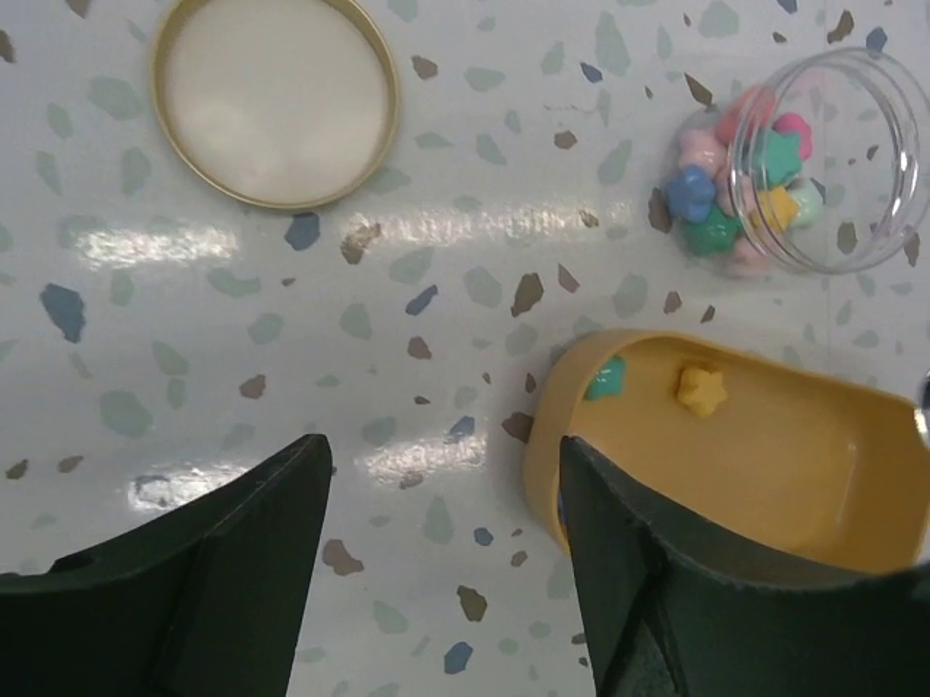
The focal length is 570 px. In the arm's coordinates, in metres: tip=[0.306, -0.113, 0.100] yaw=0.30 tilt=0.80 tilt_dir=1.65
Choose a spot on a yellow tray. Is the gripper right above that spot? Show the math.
Yellow tray: pixel (814, 479)
Going straight down, the gripper lands at: (402, 398)
Gap right in the image ≈ 0.211 m
Gap up in the image ≈ -0.048 m
Image right, in the arm's axes = (cos(yaw), sin(yaw)) = (cos(0.30), sin(0.30)) = (0.955, 0.296)
Image up, in the arm's axes = (-sin(yaw), cos(yaw)) = (-0.296, 0.955)
Move = gap right · image right + gap up · image up = 0.211 · (0.955, 0.296) + (-0.048) · (-0.296, 0.955) = (0.216, 0.017) m
Goal = tip + move = (0.306, -0.113) + (0.216, 0.017) = (0.522, -0.096) m
Distance to move = √(0.216² + 0.017²) = 0.217 m
Lined up (within 0.02 m)? 0.217 ≥ 0.02, so no
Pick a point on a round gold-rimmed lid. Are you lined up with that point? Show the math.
Round gold-rimmed lid: pixel (278, 96)
Going straight down, the gripper lands at: (402, 398)
Gap right in the image ≈ -0.048 m
Gap up in the image ≈ 0.116 m
Image right, in the arm's axes = (cos(yaw), sin(yaw)) = (cos(0.30), sin(0.30)) = (0.955, 0.296)
Image up, in the arm's axes = (-sin(yaw), cos(yaw)) = (-0.296, 0.955)
Move = gap right · image right + gap up · image up = -0.048 · (0.955, 0.296) + 0.116 · (-0.296, 0.955) = (-0.080, 0.097) m
Goal = tip + move = (0.306, -0.113) + (-0.080, 0.097) = (0.226, -0.016) m
Distance to move = √((-0.080)² + 0.097²) = 0.126 m
Lined up (within 0.02 m)? 0.126 ≥ 0.02, so no
